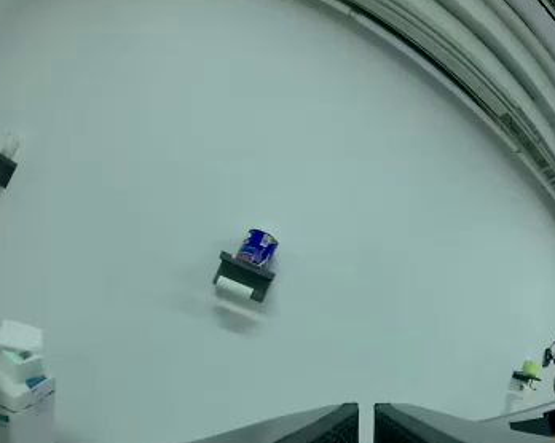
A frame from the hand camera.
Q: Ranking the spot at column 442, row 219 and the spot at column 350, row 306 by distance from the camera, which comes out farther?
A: The spot at column 442, row 219.
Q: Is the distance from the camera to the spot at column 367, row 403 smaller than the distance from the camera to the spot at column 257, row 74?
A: Yes.
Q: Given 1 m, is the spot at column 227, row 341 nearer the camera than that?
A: Yes.
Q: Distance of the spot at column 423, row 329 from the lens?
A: About 0.808 m.
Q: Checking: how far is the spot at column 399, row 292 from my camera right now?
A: About 0.843 m.
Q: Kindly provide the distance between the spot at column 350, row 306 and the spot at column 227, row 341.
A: About 0.442 m.
